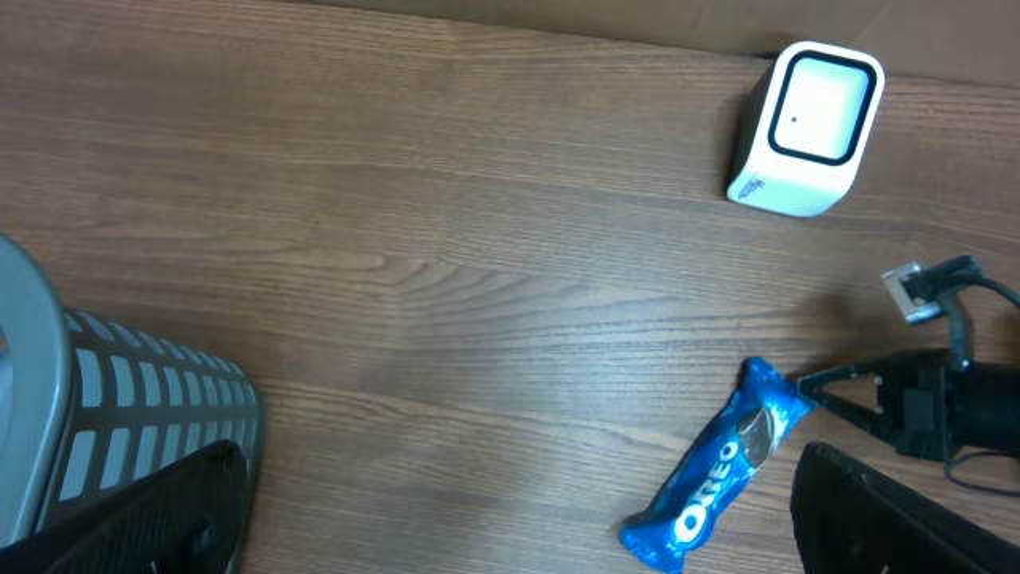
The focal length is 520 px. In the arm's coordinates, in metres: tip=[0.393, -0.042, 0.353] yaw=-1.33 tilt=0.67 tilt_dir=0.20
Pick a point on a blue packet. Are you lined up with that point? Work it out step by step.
Blue packet: pixel (666, 531)
Going straight down, the gripper lands at: (497, 417)
Error right in the picture: about 0.133 m
Error up in the picture: about -0.086 m
Picture right, in the arm's axes = (cos(yaw), sin(yaw)) = (cos(-1.33), sin(-1.33)) = (0.238, -0.971)
Picture up, in the arm's axes = (-sin(yaw), cos(yaw)) = (0.971, 0.238)
Move = error right * picture right + error up * picture up = 0.133 * (0.238, -0.971) + (-0.086) * (0.971, 0.238) = (-0.052, -0.150) m
New position = tip + move = (0.393, -0.042) + (-0.052, -0.150) = (0.341, -0.192) m
Distance to move = sqrt((-0.052)^2 + (-0.150)^2) = 0.159 m
Lined up (within 0.02 m)? 0.159 >= 0.02, so no
